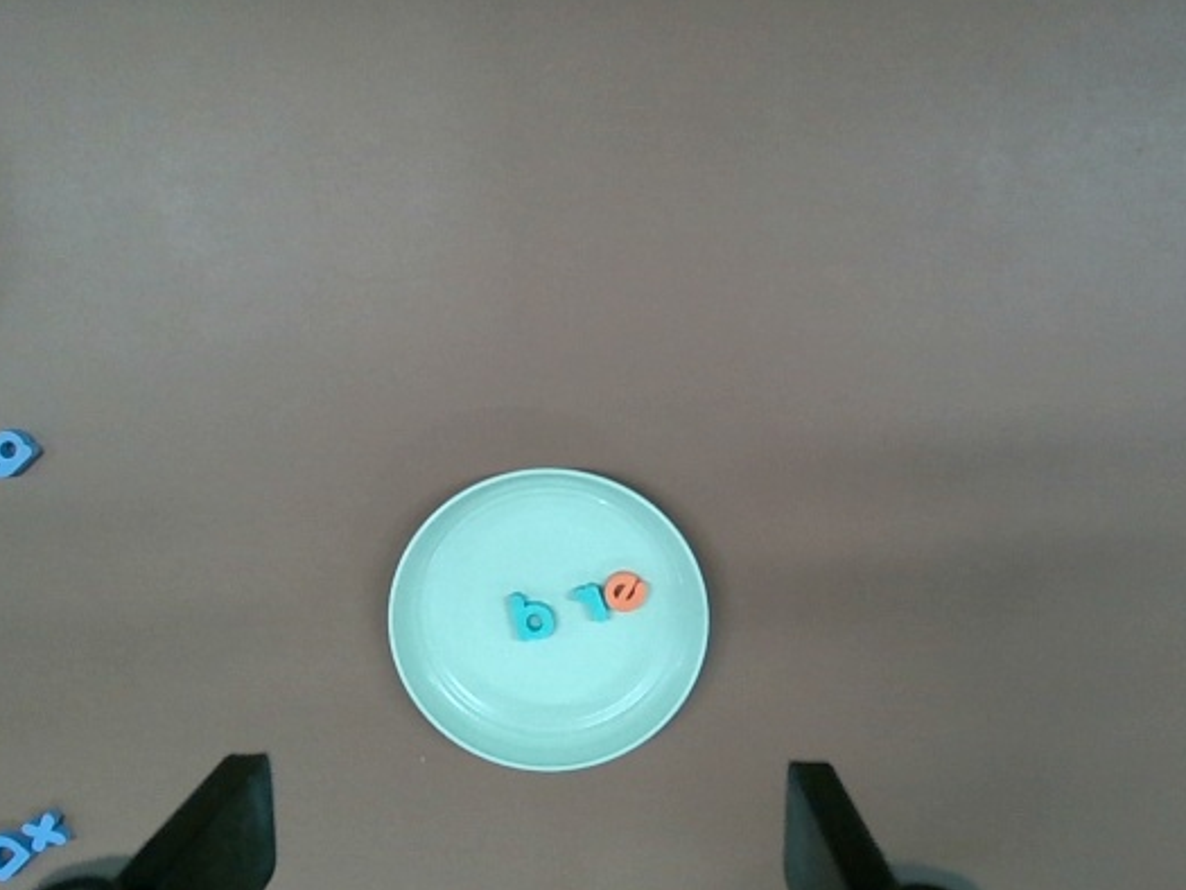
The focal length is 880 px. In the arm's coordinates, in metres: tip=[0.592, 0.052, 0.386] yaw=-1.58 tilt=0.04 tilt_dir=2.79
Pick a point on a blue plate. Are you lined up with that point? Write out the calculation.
Blue plate: at (547, 678)
Spot straight below the gripper: (580, 460)
Offset right in the picture ≈ -0.024 m
Offset up in the picture ≈ -0.144 m
Picture right, in the arm's axes = (cos(yaw), sin(yaw)) = (cos(-1.58), sin(-1.58)) = (-0.009, -1.000)
Picture up, in the arm's axes = (-sin(yaw), cos(yaw)) = (1.000, -0.009)
Move = offset right · picture right + offset up · picture up = -0.024 · (-0.009, -1.000) + (-0.144) · (1.000, -0.009) = (-0.144, 0.025) m
Goal = tip + move = (0.592, 0.052) + (-0.144, 0.025) = (0.448, 0.077) m
Distance to move = √((-0.144)² + 0.025²) = 0.146 m
Lined up (within 0.02 m)? 0.146 ≥ 0.02, so no
